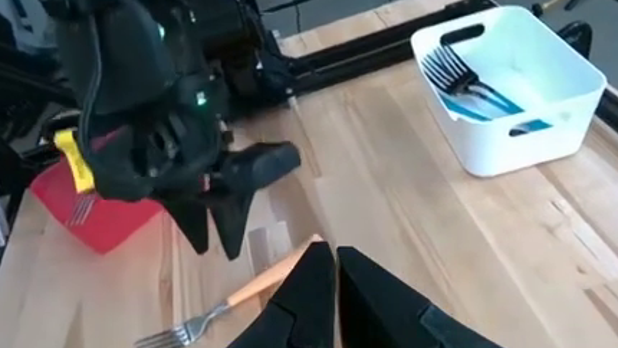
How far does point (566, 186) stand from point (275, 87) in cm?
38.4

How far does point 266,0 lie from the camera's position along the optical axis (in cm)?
308.4

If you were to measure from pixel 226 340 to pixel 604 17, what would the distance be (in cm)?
236.9

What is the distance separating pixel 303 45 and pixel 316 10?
2.18 metres

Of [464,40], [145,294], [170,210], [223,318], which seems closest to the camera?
[170,210]

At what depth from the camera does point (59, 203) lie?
1.808ft

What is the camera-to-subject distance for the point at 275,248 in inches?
19.28

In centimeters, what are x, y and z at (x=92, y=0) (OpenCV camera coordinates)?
(-12.1, -9.7, 25.6)

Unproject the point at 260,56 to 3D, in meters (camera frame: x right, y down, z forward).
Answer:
(-0.069, -0.166, 0.661)

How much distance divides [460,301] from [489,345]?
36.6cm

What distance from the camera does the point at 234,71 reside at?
0.64 metres

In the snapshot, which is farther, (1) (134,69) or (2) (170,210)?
(2) (170,210)

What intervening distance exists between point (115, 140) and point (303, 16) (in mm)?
2664

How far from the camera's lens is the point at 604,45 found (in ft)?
6.53

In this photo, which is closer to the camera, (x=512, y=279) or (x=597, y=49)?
(x=512, y=279)

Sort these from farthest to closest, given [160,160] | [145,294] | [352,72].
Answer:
[352,72]
[145,294]
[160,160]

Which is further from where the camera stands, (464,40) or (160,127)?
(464,40)

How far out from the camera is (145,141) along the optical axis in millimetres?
309

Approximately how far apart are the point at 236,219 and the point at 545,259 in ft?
0.90

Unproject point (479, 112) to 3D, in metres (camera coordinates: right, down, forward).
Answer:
(0.196, -0.070, 0.540)

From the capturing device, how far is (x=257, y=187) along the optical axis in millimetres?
322

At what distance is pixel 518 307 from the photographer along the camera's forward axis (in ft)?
1.27

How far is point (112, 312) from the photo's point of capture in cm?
47.6
